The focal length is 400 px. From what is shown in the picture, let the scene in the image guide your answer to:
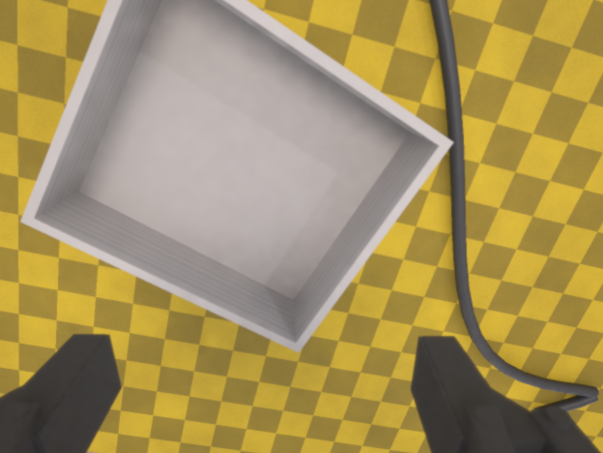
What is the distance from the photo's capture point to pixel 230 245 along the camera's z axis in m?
0.197

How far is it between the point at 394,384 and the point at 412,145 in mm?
147

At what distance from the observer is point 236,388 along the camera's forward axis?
0.769 ft

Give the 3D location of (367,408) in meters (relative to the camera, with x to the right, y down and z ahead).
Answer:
(0.041, 0.113, 0.245)

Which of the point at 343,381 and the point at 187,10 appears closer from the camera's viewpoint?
the point at 187,10

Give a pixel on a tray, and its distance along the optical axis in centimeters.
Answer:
(228, 162), 18.2 centimeters

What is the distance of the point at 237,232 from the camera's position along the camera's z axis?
195 millimetres

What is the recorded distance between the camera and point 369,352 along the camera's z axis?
22.9 centimetres

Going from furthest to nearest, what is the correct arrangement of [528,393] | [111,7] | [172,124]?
1. [528,393]
2. [172,124]
3. [111,7]

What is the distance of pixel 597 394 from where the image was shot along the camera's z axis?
24.1 cm

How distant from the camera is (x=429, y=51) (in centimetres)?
17.2

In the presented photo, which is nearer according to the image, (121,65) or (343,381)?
(121,65)

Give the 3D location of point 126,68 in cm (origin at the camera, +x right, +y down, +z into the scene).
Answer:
(-7.0, -6.3, 15.9)

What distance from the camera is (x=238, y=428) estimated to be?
0.807 ft

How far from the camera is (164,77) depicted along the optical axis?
16.8 centimetres

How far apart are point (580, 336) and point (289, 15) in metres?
0.236

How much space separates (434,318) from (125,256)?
164 millimetres

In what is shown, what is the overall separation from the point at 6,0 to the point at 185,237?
0.118 metres
